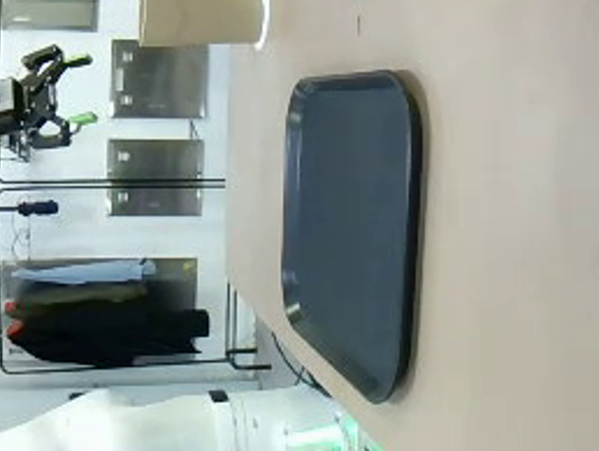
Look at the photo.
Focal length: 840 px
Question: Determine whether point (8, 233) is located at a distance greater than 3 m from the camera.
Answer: yes

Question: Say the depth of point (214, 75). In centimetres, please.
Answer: 453.4

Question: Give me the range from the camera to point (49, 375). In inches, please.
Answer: 176.6

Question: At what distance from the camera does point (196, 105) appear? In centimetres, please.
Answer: 452.3

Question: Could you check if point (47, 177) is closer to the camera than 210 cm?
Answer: no

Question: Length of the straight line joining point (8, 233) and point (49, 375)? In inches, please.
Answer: 32.3

